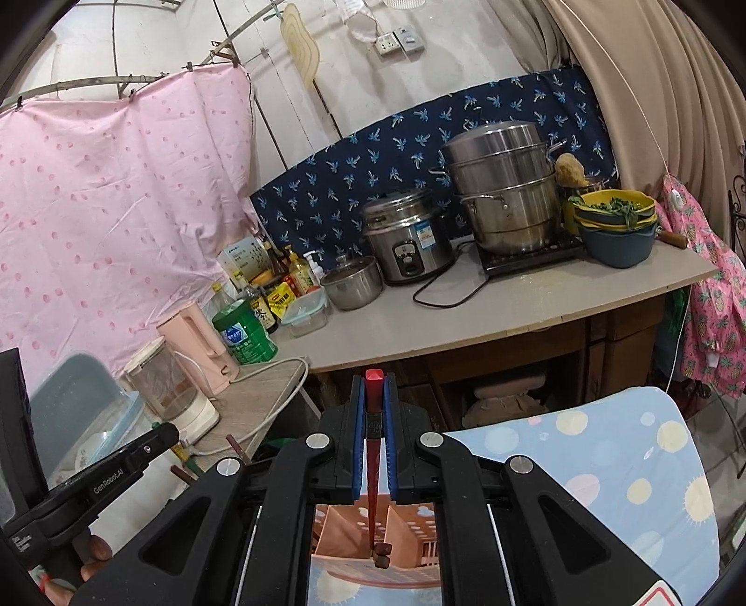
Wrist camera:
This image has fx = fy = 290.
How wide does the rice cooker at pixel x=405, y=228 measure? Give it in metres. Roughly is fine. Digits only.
0.23
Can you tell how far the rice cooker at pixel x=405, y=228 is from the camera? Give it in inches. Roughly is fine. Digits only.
30
